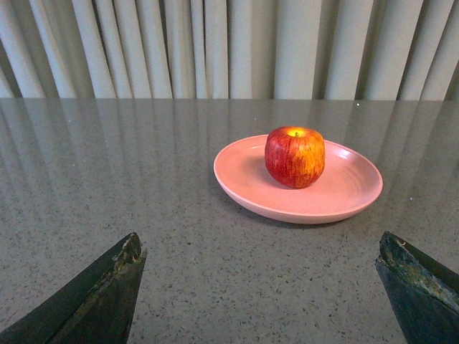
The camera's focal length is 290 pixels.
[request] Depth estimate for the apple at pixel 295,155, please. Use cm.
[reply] About 30.4 cm from the camera.
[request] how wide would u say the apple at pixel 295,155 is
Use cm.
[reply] The apple at pixel 295,155: about 6.7 cm.
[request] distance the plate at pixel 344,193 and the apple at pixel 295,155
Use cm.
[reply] Just about 8.0 cm.
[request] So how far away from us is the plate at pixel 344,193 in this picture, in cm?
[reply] 33.1 cm.
